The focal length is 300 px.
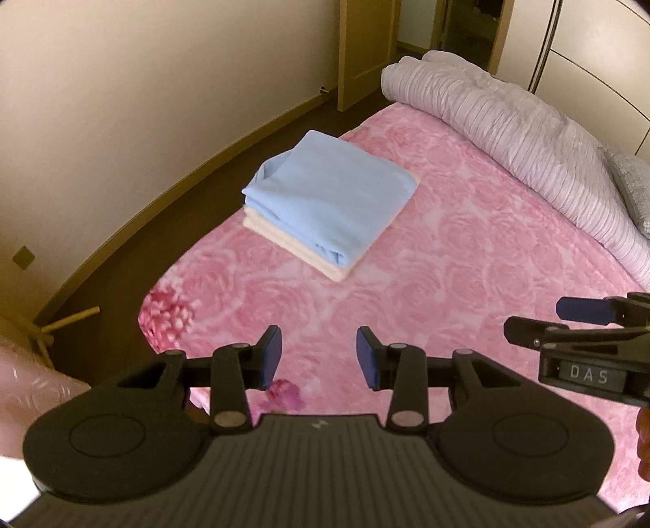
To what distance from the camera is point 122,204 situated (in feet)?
3.719

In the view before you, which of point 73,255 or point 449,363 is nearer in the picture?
point 449,363

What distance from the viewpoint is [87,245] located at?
1.072m

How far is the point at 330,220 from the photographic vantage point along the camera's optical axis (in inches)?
18.71

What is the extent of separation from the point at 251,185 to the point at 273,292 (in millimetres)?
187

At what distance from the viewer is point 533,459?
39mm

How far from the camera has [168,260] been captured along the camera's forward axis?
1194mm

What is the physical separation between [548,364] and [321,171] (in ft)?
1.586

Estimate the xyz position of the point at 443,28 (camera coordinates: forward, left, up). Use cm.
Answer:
(216.3, -123.9, 231.2)

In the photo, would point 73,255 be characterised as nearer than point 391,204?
No

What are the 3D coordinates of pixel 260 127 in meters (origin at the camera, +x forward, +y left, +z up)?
(1.545, 0.321, 0.737)

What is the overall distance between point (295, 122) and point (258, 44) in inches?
23.44

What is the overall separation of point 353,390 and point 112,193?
122.8 cm

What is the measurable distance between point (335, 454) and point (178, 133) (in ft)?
4.665

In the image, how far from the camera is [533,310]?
497 millimetres

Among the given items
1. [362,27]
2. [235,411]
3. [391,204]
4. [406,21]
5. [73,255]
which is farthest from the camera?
[406,21]

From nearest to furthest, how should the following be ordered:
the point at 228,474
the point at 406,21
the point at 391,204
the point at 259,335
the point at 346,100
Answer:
the point at 228,474, the point at 259,335, the point at 391,204, the point at 346,100, the point at 406,21

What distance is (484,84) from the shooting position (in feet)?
2.658

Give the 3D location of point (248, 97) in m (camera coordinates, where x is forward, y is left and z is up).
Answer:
(1.350, 0.355, 0.824)

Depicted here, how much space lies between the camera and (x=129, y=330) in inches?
40.01

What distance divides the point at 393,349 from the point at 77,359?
1375 mm

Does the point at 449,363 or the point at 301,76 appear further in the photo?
the point at 301,76

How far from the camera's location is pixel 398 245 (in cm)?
57.1
